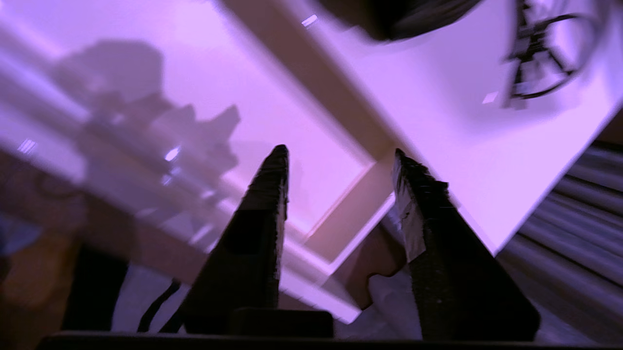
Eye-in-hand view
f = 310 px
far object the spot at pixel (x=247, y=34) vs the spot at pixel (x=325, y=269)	the spot at pixel (x=325, y=269)
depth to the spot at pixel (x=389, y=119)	27.4 centimetres
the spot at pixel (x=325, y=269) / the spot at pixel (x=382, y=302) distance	60.7 centimetres
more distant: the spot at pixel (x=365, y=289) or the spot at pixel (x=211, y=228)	the spot at pixel (x=365, y=289)
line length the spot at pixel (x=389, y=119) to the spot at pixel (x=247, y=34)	16.6 centimetres
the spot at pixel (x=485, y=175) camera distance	36.2 centimetres
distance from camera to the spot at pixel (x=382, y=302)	89.6 centimetres
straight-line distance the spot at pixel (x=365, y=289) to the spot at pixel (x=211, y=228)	82.0 centimetres
